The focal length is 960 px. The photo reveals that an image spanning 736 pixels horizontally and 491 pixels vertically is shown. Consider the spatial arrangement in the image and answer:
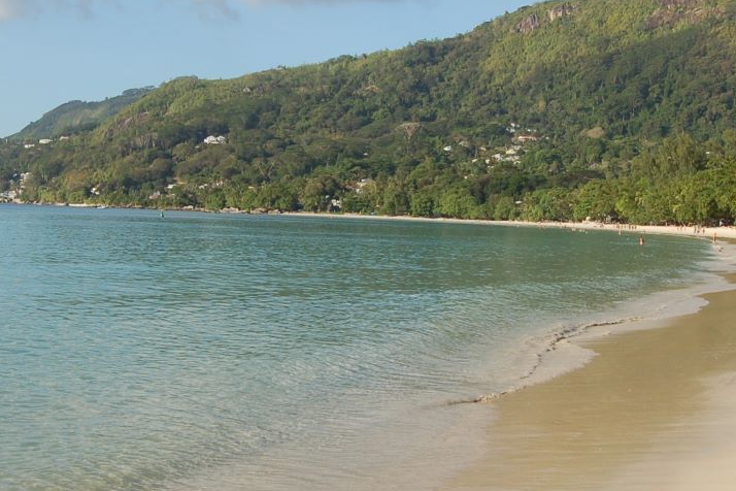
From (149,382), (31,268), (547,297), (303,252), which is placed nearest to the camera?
(149,382)

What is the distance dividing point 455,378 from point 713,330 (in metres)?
9.73

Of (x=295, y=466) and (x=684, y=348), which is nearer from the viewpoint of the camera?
(x=295, y=466)

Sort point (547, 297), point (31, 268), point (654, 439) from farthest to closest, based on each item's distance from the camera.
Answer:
point (31, 268), point (547, 297), point (654, 439)

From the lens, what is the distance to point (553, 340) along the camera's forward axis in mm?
22276

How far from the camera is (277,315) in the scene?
2773 cm

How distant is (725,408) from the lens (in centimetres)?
1376

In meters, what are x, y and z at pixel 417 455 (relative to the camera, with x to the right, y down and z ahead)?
(0.57, 2.46, 11.48)

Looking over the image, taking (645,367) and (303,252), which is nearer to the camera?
(645,367)

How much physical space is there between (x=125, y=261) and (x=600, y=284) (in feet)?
86.7

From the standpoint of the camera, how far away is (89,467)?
433 inches

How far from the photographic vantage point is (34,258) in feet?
177

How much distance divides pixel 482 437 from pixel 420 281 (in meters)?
30.2

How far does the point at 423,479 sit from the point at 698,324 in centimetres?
1735

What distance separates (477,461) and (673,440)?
249 cm

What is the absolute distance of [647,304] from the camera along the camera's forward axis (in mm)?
31950

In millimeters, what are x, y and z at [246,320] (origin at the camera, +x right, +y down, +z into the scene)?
(-3347, 2041, 26363)

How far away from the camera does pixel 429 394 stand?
51.7ft

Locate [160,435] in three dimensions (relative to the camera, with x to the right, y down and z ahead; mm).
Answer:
(-2739, 2492, 12625)

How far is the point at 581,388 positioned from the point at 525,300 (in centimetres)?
1725

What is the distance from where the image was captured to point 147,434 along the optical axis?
12685 mm

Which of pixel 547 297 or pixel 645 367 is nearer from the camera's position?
pixel 645 367

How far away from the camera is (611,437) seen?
11.9 metres
